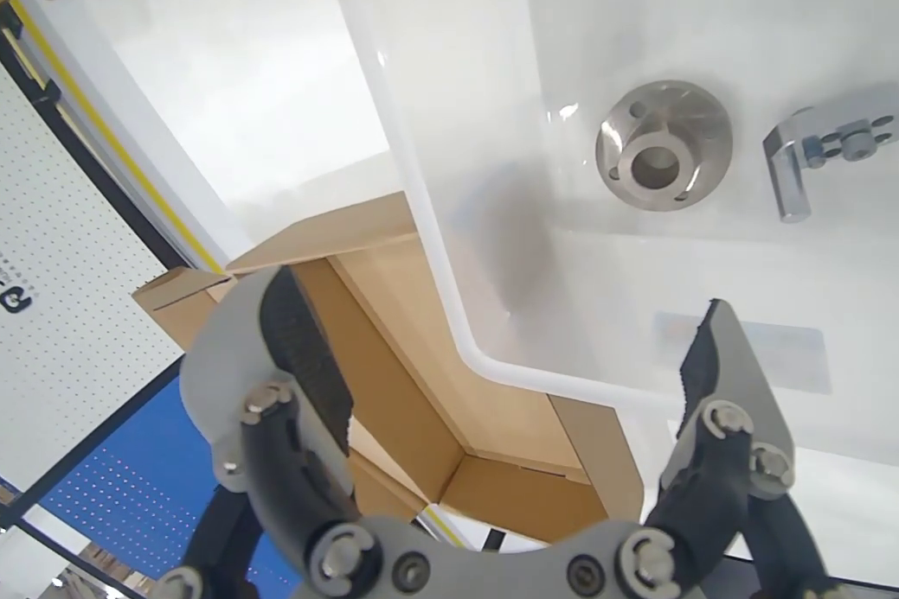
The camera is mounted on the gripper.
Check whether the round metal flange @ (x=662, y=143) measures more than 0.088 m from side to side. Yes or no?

no

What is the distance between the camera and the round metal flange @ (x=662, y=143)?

16.4 cm

